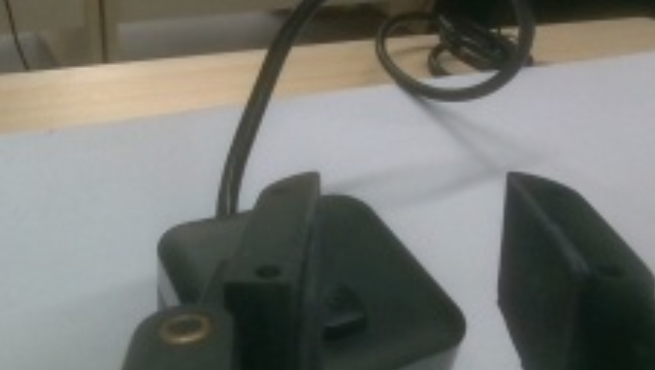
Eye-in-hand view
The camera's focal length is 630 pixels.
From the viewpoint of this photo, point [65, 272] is 8.7 inches away.
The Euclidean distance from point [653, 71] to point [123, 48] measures 49.7 inches.
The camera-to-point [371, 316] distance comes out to 5.6 inches.
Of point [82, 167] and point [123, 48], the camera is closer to point [82, 167].
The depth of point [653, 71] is 17.9 inches.
